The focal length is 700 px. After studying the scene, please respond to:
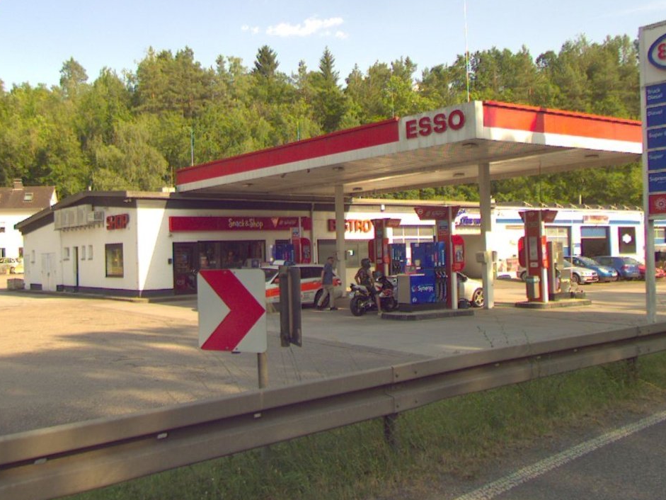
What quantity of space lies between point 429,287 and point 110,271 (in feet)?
52.0

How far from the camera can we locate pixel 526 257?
25521 millimetres

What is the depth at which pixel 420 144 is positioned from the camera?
19.4 metres

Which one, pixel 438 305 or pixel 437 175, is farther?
pixel 437 175

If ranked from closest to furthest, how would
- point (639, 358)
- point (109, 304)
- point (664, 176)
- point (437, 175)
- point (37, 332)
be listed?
1. point (639, 358)
2. point (37, 332)
3. point (664, 176)
4. point (109, 304)
5. point (437, 175)

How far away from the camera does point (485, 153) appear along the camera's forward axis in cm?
2315

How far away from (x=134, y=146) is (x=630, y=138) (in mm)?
62648

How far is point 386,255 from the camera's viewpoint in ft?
99.7

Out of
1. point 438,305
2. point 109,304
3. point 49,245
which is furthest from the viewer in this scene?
point 49,245

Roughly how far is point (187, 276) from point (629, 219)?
3499 centimetres

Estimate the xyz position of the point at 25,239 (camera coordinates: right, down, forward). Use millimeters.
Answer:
(-18194, -585, 39418)

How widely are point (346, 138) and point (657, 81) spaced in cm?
797

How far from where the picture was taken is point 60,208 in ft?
110

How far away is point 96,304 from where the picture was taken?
26117 millimetres

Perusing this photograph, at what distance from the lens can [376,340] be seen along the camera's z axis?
610 inches

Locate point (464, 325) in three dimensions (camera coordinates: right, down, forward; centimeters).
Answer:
(326, 184, 1879)

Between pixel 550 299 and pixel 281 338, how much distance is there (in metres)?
12.4

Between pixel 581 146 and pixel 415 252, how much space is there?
549 centimetres

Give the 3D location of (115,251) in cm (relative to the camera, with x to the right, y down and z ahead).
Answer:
(-997, 10, 3112)

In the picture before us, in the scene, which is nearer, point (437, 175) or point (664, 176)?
point (664, 176)

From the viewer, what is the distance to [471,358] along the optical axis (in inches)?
454

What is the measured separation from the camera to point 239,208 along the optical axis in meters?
31.5

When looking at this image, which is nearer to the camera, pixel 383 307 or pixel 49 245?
pixel 383 307
